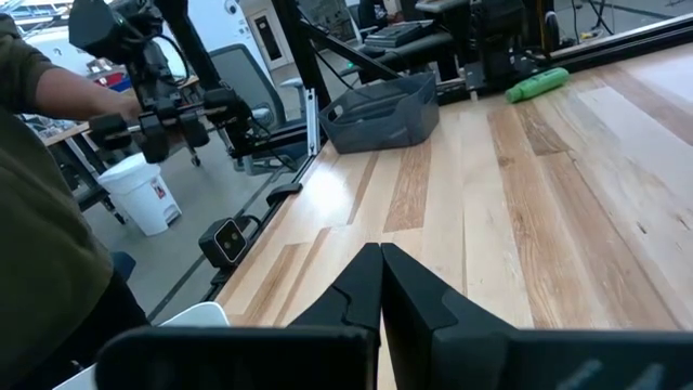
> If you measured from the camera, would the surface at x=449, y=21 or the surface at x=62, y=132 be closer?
The surface at x=449, y=21.
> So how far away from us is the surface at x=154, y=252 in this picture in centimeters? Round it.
Approximately 257 centimetres.
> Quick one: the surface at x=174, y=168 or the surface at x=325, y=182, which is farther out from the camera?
The surface at x=174, y=168.
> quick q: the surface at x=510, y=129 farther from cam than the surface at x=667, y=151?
Yep.
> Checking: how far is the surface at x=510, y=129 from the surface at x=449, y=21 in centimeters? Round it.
Approximately 67 centimetres.
